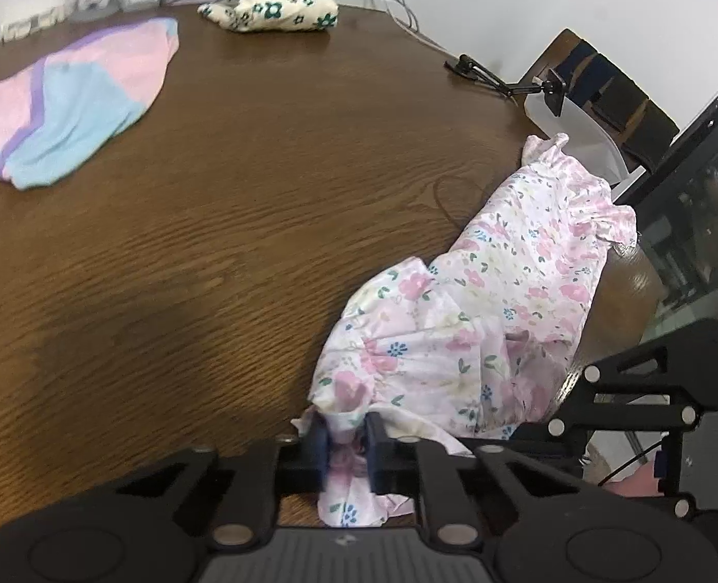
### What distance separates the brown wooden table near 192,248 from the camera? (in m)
It's 0.201 m away.

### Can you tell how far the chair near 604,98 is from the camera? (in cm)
73.6 cm or so.

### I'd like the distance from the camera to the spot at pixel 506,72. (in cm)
It's 110.8 cm away.

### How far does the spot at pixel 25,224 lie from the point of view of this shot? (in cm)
Around 16.7 cm.

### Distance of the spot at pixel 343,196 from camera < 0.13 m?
Nope

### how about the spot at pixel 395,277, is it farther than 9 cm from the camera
Yep

